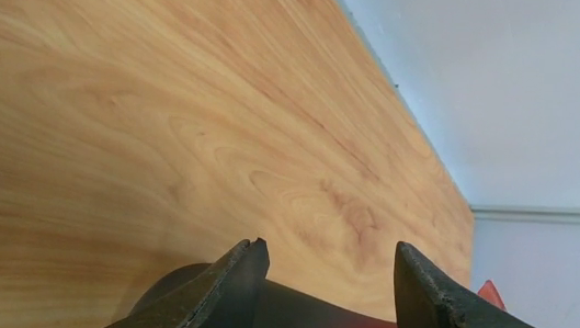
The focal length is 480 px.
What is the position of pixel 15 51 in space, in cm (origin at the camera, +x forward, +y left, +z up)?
(14.5, 7.9, 3.2)

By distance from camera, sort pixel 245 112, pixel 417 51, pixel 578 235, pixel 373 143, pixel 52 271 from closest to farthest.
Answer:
1. pixel 52 271
2. pixel 245 112
3. pixel 373 143
4. pixel 417 51
5. pixel 578 235

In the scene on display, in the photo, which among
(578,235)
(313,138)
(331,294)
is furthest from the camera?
(578,235)

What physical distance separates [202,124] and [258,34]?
0.068 meters

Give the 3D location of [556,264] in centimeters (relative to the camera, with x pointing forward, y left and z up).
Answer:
(95.3, -56.8, -21.4)

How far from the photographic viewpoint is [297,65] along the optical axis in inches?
11.60

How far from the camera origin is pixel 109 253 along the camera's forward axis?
17.0cm

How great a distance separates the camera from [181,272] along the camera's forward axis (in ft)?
0.661

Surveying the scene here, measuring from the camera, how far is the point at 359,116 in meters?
0.386

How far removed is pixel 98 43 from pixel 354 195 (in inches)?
9.81

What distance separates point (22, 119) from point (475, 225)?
1.048m

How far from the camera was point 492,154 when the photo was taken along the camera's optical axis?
697 mm

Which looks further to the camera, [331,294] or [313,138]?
[331,294]

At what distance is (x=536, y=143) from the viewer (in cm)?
62.8

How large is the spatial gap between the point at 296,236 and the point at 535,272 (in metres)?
0.875

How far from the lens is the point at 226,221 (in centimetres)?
23.1

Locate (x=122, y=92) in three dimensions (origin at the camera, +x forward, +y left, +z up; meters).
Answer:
(0.178, 0.060, 0.025)

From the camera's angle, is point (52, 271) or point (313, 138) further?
point (313, 138)

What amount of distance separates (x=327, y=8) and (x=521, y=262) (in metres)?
0.870

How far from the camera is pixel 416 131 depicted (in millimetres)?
549

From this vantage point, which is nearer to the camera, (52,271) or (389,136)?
(52,271)

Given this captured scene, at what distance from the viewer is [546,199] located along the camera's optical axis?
0.901 m

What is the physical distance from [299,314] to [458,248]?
742mm
